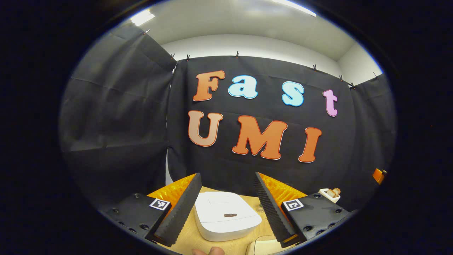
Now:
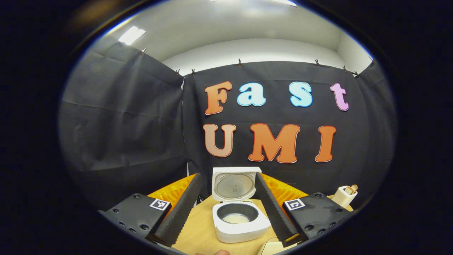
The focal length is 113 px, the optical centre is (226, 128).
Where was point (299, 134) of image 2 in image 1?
[286, 132]
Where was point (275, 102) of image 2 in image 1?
[266, 97]
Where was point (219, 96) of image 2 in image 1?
[210, 84]
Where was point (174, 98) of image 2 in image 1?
[163, 81]
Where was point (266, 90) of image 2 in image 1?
[259, 84]
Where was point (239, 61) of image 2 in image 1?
[237, 54]
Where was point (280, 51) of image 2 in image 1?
[280, 51]
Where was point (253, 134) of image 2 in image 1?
[239, 125]
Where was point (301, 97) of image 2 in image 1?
[293, 96]
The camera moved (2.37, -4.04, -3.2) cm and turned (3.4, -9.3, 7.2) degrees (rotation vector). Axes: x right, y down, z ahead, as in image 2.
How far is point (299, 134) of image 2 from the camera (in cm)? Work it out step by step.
In image 1: (286, 132)
Lens distortion: too large to triangulate
Depth by eye ≈ 68.2 cm
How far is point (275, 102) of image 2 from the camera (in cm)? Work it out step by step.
In image 1: (266, 97)
Lens distortion: too large to triangulate
Depth by eye ≈ 77.3 cm
